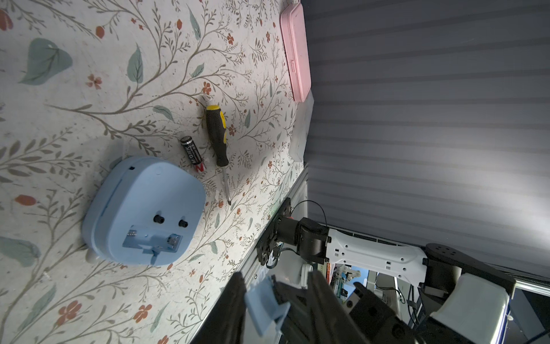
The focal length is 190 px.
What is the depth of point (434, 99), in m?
0.513
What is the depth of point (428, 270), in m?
0.361
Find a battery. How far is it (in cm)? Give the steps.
Pixel: (192, 154)
Edges: (184, 137), (201, 171)
Apparent size = √((201 - 184)² + (171 - 137)²) = 38 px
Actual size ≈ 4.7 cm
Distance = focal length × actual size / apparent size = 190 × 4.7 / 38 = 23.5 cm
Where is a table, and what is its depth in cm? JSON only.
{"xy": [88, 119], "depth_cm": 15.3}
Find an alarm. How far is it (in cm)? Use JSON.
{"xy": [142, 208], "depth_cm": 16.2}
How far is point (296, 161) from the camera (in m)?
0.594
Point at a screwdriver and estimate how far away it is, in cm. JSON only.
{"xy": [218, 142], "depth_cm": 26.6}
